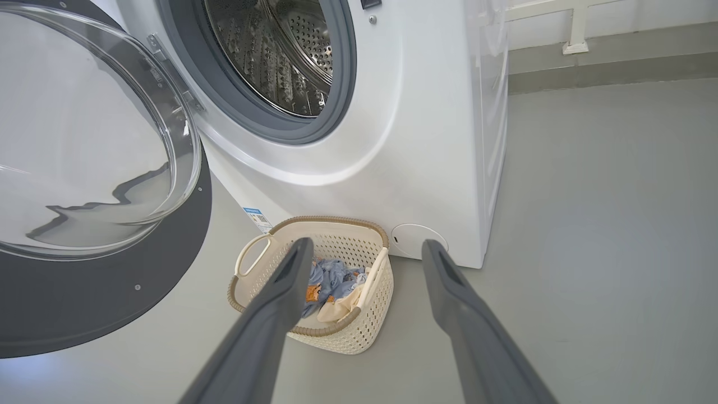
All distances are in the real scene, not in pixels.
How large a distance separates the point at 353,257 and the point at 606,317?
0.410 m

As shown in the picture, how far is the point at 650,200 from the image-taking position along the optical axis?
0.475 m

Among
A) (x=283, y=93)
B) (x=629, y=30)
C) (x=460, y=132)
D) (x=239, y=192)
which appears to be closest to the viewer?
(x=460, y=132)

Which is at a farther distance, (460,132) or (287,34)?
(287,34)

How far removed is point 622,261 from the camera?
0.417 m

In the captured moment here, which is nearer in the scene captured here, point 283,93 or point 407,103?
point 407,103

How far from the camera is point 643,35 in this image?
0.784m

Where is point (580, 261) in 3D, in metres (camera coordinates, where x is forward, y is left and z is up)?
(0.440, -0.361, -0.102)

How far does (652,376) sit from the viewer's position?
0.997ft

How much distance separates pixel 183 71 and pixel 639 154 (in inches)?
35.74

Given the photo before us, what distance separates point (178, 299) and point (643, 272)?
96.1 centimetres

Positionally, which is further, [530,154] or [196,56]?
[530,154]

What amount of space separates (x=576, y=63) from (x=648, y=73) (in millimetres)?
177

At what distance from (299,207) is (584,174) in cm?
60.7

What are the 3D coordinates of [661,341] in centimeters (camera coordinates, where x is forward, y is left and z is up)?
(32.5, -38.3, -18.0)

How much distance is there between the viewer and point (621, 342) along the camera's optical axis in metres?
0.341

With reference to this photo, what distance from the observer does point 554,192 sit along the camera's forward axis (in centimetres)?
56.4

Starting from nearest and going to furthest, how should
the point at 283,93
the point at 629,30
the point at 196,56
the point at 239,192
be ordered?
the point at 196,56 < the point at 283,93 < the point at 239,192 < the point at 629,30

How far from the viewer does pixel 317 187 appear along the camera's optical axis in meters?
0.506

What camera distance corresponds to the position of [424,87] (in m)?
0.301

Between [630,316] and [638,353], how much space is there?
51mm

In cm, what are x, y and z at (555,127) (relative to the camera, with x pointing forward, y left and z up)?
(72.2, -52.2, 19.1)

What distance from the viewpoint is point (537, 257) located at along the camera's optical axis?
47.1 cm
